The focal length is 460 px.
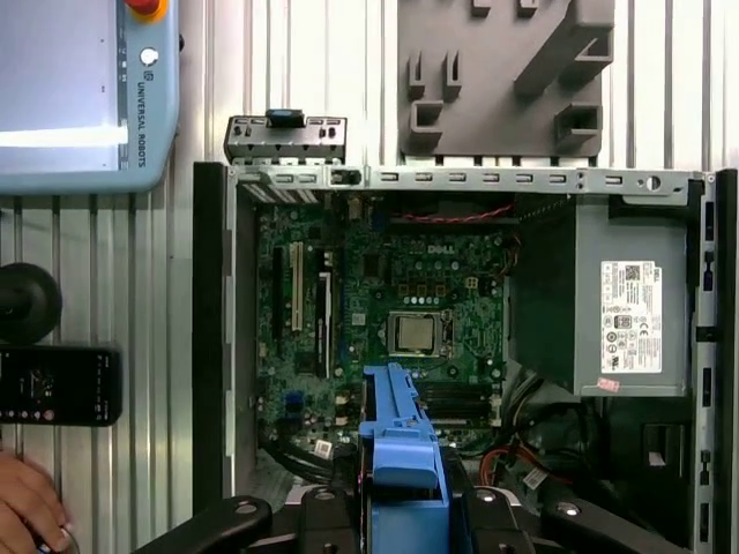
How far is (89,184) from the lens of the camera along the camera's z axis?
1.417 feet

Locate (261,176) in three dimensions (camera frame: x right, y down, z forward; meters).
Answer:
(-0.072, -0.071, 0.303)

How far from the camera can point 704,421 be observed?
0.303m

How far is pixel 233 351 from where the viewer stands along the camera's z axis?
0.303 metres

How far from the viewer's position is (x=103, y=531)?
472mm

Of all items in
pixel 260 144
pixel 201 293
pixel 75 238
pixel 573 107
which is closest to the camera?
pixel 201 293

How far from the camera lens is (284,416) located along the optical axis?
1.470 ft

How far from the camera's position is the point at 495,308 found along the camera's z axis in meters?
0.453

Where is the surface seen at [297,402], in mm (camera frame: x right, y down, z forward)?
(-70, 116, 443)

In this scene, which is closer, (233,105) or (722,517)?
(722,517)

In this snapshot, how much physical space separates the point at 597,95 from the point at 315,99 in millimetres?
289

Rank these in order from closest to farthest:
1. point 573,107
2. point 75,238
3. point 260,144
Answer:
point 260,144 → point 573,107 → point 75,238

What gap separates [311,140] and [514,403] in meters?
0.310

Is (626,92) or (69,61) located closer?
(69,61)

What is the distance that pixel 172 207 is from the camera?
18.41 inches

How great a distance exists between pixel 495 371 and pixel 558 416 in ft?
0.272

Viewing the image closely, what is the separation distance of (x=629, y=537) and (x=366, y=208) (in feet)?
1.237

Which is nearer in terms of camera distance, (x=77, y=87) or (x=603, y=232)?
(x=603, y=232)

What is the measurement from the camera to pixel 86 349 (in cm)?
45.5

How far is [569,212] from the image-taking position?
32.2 cm

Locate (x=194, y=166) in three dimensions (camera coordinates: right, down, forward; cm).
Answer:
(-11.4, -7.5, 29.5)

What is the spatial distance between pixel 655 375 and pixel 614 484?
18.0cm

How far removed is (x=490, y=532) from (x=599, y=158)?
0.470 metres
